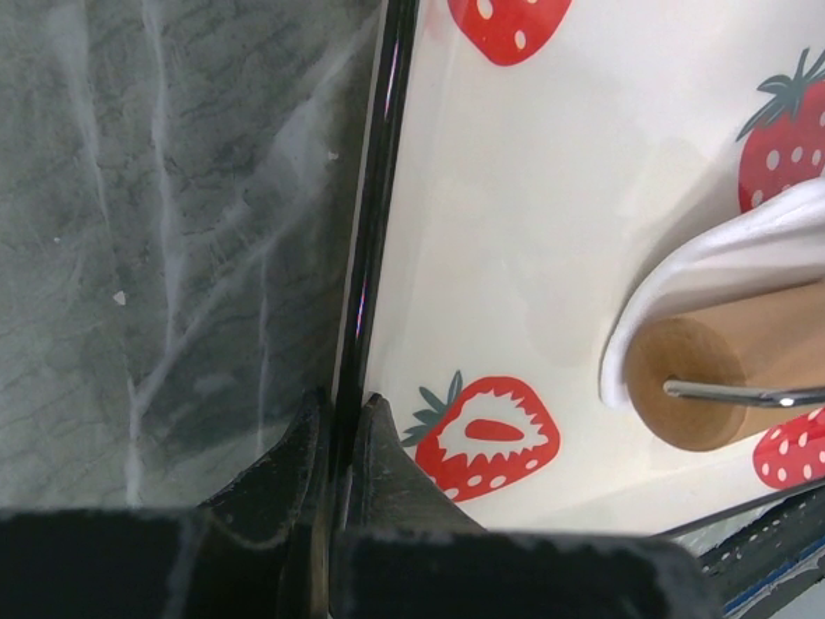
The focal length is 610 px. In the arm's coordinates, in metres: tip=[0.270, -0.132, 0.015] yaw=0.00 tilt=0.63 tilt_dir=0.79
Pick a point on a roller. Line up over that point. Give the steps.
Roller: pixel (779, 357)
Spot straight below the gripper: (339, 394)
Gap right in the image ≈ 0.122 m
Gap up in the image ≈ 0.001 m
Image right, in the arm's axes = (cos(yaw), sin(yaw)) = (cos(0.00), sin(0.00)) = (1.000, 0.000)
Image up, in the arm's axes = (-sin(yaw), cos(yaw)) = (0.000, 1.000)
Move = gap right × image right + gap up × image up = 0.122 × (1.000, 0.000) + 0.001 × (0.000, 1.000) = (0.122, 0.001) m
New position = tip + move = (0.270, -0.132) + (0.122, 0.001) = (0.392, -0.131) m
Distance to move = √(0.122² + 0.001²) = 0.122 m
Lined up before the move (within 0.02 m)? 0.122 ≥ 0.02, so no
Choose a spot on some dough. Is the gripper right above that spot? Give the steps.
Dough: pixel (765, 229)
Spot straight below the gripper: (339, 394)
Gap right in the image ≈ 0.139 m
Gap up in the image ≈ 0.031 m
Image right, in the arm's axes = (cos(yaw), sin(yaw)) = (cos(0.00), sin(0.00)) = (1.000, 0.000)
Image up, in the arm's axes = (-sin(yaw), cos(yaw)) = (0.000, 1.000)
Move = gap right × image right + gap up × image up = 0.139 × (1.000, 0.000) + 0.031 × (0.000, 1.000) = (0.139, 0.031) m
New position = tip + move = (0.270, -0.132) + (0.139, 0.031) = (0.409, -0.101) m
Distance to move = √(0.139² + 0.031²) = 0.142 m
Lined up (within 0.02 m)? 0.142 ≥ 0.02, so no
